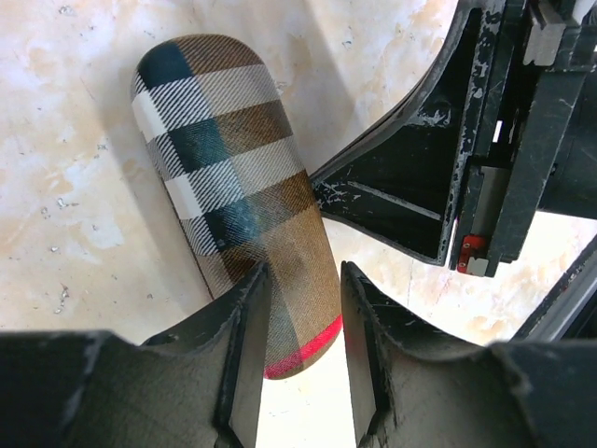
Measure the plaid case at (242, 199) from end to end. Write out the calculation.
Actual span ~ 14.9 cm
Opposite edges: (181, 38), (306, 366)
Apparent span = sqrt((306 - 181)**2 + (366 - 38)**2) = 351 px
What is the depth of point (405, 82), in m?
0.236
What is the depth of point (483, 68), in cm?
10.5
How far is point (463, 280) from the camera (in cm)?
27.5
